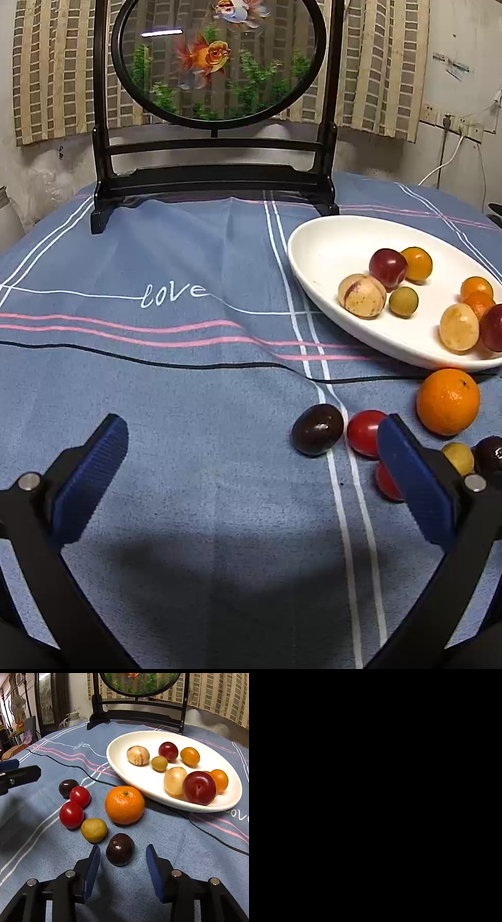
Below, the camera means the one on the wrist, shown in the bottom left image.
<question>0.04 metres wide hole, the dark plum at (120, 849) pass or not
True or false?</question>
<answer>True.</answer>
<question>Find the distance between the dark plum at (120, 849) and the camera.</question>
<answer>I'd say 11.4 centimetres.</answer>
